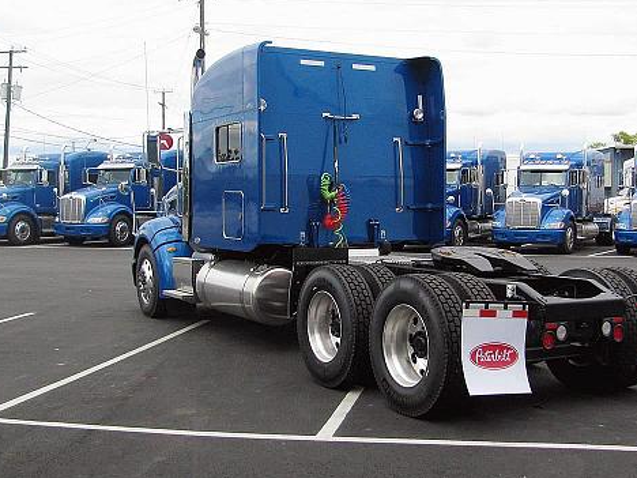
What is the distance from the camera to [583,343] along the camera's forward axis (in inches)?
259

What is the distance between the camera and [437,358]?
19.6ft

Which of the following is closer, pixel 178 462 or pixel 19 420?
pixel 178 462

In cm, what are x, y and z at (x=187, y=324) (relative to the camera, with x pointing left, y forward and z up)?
(164, 1092, -107)

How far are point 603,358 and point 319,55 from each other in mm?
4329

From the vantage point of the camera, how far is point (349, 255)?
9.08m

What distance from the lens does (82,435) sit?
6040 millimetres

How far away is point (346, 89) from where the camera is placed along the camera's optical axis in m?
9.25

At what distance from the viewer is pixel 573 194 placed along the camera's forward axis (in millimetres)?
26987

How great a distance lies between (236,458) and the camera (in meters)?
5.44

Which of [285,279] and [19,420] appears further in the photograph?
[285,279]

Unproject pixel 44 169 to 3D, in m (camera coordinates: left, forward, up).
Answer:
(9.81, 31.43, 2.49)

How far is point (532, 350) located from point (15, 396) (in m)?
4.18

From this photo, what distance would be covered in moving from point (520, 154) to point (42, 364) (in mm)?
21723

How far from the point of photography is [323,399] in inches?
276

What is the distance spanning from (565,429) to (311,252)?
3440mm

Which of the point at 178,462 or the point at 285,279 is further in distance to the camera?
the point at 285,279

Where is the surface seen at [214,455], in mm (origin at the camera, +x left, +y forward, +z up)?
(657, 5502, -1367)

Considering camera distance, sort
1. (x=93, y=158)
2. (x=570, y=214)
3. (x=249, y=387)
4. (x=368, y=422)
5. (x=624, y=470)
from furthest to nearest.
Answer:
(x=93, y=158) > (x=570, y=214) > (x=249, y=387) > (x=368, y=422) > (x=624, y=470)

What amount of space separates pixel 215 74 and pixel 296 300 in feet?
9.44

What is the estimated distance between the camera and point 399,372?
6.58 m

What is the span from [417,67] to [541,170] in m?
18.5

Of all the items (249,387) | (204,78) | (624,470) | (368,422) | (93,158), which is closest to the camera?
(624,470)
